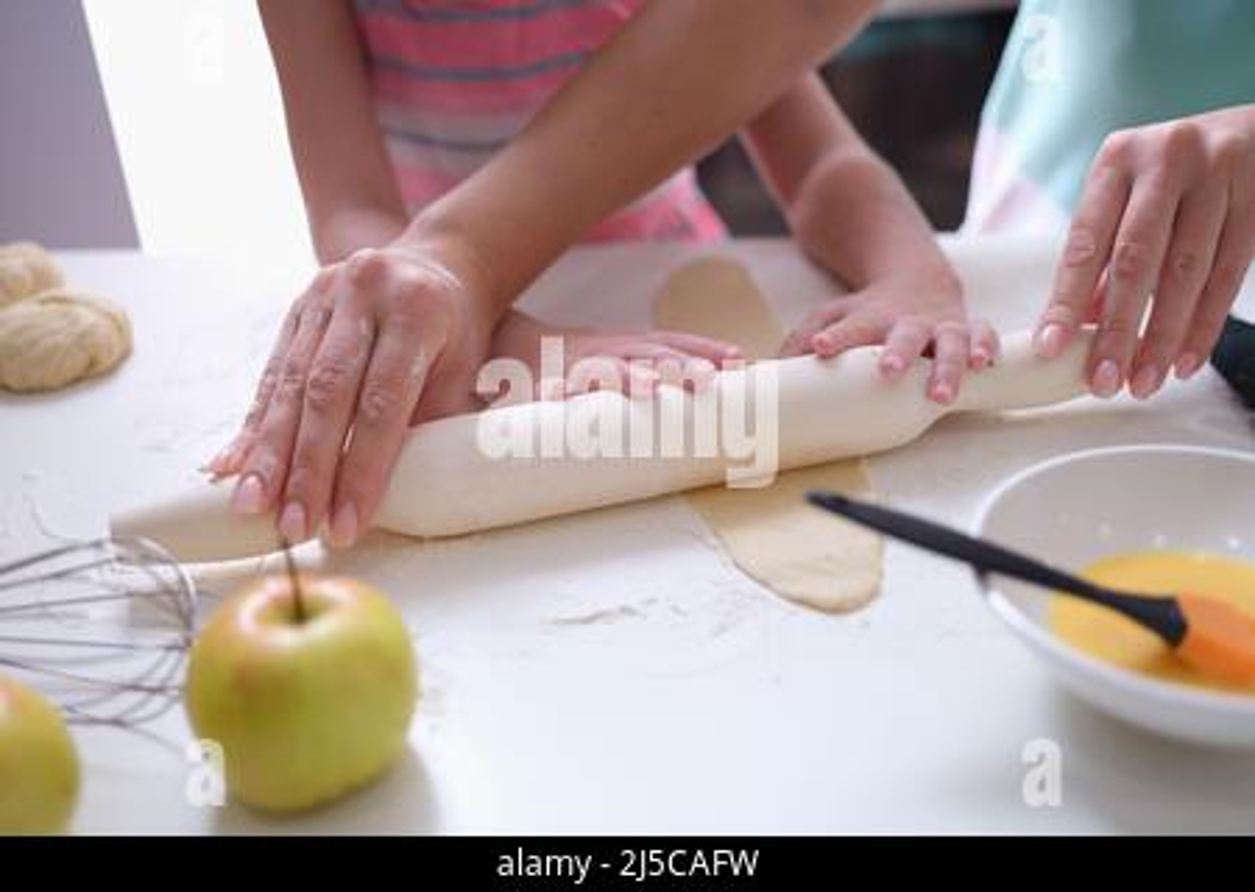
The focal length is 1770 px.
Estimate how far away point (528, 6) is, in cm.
92.4
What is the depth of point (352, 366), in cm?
70.1
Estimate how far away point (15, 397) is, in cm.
83.0
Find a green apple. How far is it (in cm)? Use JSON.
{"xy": [302, 689], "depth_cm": 55.9}
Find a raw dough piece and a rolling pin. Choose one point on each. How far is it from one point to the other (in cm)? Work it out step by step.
Raw dough piece: pixel (782, 505), depth ~ 71.1 cm
Rolling pin: pixel (573, 483), depth ~ 70.4 cm
Difference across the image ~ 8.4 cm
Depth difference = 71.1 - 70.4 = 0.7 cm
Total distance = sqrt(difference across the image**2 + depth difference**2) = sqrt(8.4**2 + 0.7**2) = 8.4 cm
